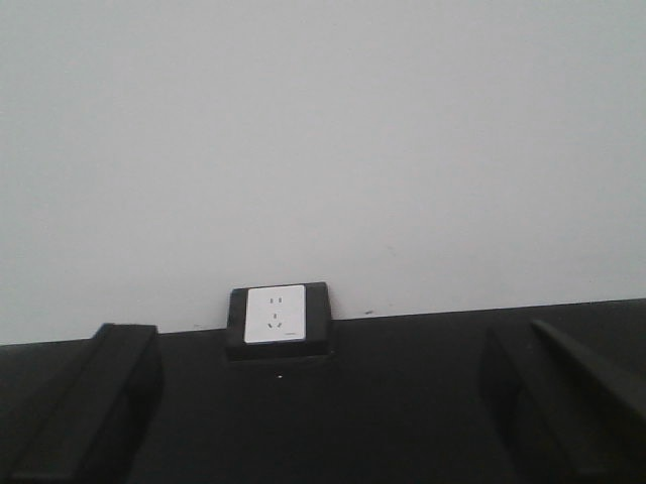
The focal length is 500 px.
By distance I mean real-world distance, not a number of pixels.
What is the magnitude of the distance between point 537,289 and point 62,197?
71.1 cm

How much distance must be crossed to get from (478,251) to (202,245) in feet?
1.34

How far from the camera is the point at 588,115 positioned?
65.6 centimetres

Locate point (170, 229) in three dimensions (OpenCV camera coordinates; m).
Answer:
(-0.227, 0.005, 0.743)

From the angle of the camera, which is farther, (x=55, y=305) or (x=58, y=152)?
(x=55, y=305)

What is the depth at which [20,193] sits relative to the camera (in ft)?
2.42

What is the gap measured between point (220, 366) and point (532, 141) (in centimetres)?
52.4

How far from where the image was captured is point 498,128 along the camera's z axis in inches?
26.31

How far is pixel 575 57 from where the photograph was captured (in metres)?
0.64

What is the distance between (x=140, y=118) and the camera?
69.2 centimetres

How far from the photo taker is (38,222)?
75.2 cm

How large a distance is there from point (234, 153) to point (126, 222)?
19.8cm

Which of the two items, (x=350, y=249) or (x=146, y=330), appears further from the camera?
(x=350, y=249)

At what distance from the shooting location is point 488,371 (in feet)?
0.37

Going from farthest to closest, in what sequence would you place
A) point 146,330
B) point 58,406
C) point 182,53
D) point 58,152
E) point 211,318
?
point 211,318, point 58,152, point 182,53, point 146,330, point 58,406

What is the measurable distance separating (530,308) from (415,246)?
0.631ft

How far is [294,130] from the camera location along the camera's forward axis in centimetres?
68.5

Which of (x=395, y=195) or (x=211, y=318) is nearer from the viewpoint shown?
(x=395, y=195)

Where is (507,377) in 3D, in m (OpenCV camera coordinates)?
(0.037, 0.030, 0.101)

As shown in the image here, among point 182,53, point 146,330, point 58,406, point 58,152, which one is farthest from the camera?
point 58,152

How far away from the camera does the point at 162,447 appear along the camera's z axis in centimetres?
57.1

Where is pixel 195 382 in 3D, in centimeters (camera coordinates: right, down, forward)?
(-17.1, 21.0, 67.2)
